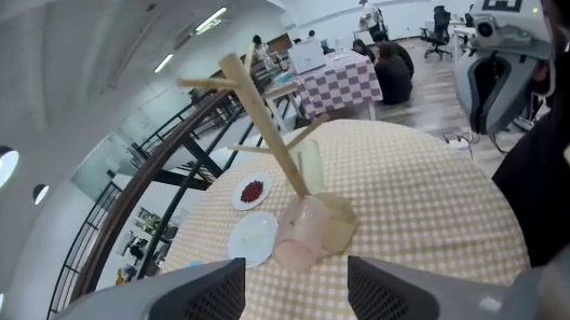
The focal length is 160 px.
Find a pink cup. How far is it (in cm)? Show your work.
Pixel: (304, 219)
Opposite edges: (278, 228), (321, 238)
Size in the image = √((321 - 278)² + (238 - 228)²) = 44 px
True size ≈ 6.0 cm
Depth = focal length · true size / size in the image = 160 · 6.0 / 44 = 21.8 cm
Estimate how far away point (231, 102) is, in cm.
407.2
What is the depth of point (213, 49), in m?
4.093
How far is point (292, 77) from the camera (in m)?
1.482
